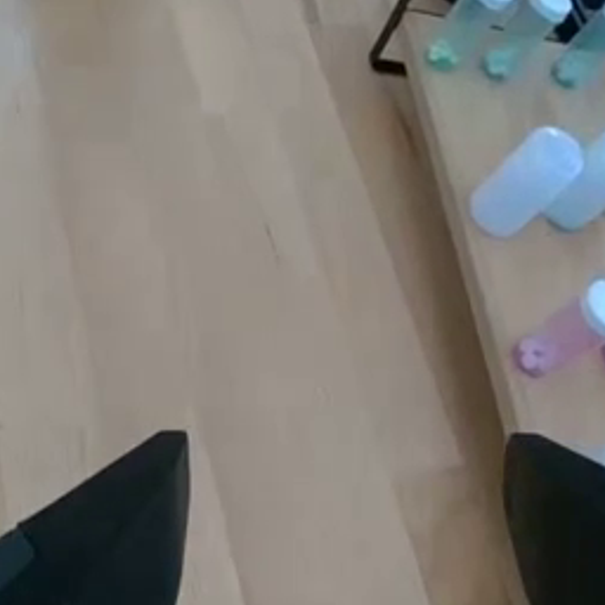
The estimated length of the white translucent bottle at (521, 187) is 66 millimeters.
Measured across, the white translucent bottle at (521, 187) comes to 31 millimeters.
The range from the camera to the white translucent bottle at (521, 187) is 408 millimeters.
